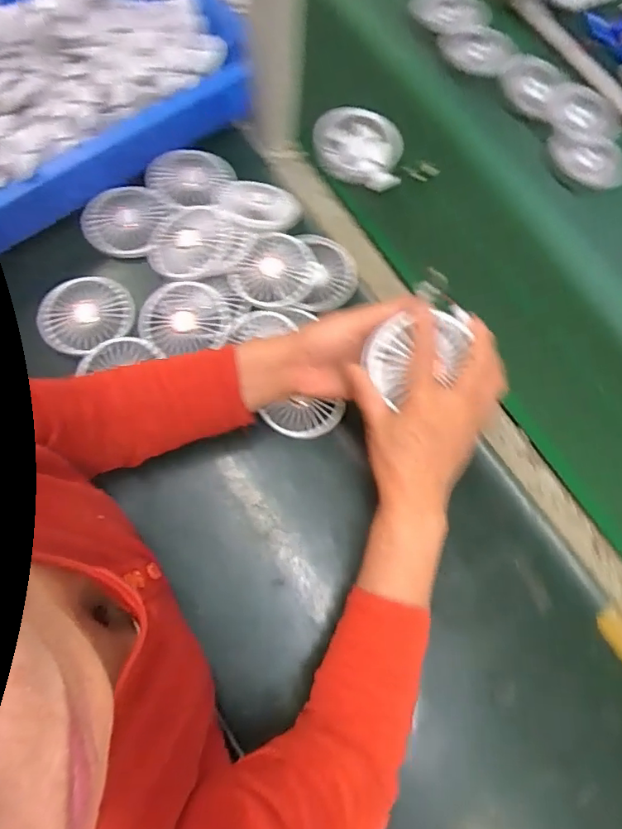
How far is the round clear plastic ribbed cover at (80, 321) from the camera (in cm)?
53.7
